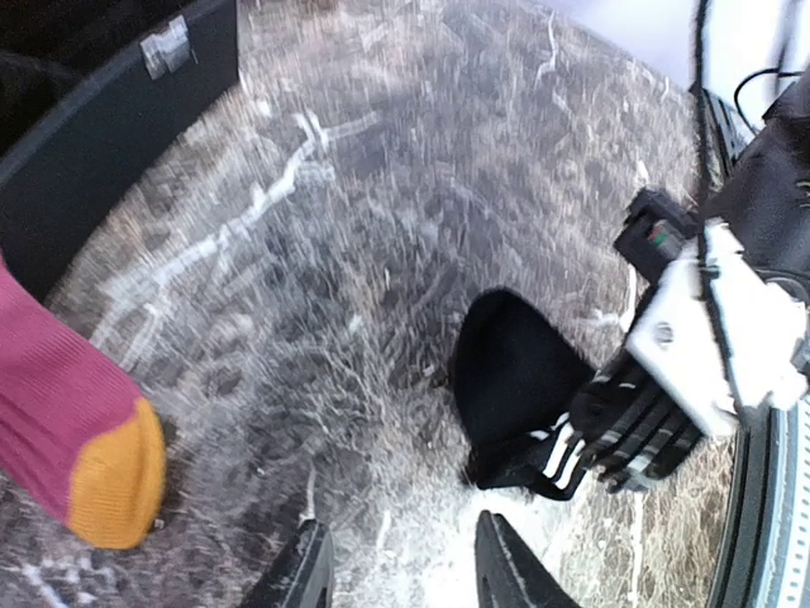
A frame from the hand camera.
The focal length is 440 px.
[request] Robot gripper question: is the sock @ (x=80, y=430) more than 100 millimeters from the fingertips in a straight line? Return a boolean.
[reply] True
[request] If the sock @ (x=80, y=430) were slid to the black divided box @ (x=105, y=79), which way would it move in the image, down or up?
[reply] Up.
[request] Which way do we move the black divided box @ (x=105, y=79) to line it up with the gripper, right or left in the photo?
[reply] Right.
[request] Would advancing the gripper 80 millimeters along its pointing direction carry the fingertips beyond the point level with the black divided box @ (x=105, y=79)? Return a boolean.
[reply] False
